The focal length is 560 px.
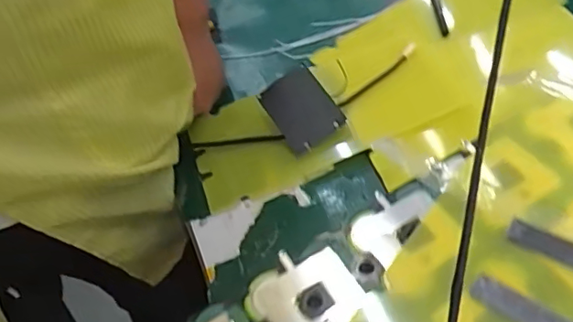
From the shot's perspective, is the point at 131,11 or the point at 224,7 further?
the point at 224,7

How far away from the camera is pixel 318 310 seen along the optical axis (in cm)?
30.6

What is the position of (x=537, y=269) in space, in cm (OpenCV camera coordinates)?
(13.6, 5.9, 29.3)

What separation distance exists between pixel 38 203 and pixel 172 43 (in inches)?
6.54

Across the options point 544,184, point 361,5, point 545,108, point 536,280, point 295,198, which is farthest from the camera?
point 361,5

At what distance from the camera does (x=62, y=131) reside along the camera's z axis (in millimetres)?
436

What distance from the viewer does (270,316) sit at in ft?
1.012

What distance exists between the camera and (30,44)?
376 mm

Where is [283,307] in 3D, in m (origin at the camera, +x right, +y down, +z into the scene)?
(-0.001, 0.081, 0.310)

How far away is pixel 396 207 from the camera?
1.111ft

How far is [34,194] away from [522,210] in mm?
348

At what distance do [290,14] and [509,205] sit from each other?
0.454 meters

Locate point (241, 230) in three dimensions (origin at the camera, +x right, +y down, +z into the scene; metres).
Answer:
(-0.041, 0.063, 0.521)

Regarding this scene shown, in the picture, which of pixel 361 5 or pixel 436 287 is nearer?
pixel 436 287

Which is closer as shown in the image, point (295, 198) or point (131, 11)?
point (131, 11)

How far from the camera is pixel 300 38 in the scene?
676mm

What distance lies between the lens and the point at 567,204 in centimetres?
31.4

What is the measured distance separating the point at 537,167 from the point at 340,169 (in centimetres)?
22.7

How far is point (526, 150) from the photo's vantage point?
0.344m

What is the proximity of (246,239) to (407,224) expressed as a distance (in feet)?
0.706

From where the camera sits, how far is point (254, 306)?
31.4 cm

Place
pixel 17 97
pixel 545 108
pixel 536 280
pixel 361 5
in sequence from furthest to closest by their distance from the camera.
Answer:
pixel 361 5 > pixel 17 97 > pixel 545 108 > pixel 536 280

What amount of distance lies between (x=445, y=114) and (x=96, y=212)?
1.077 ft
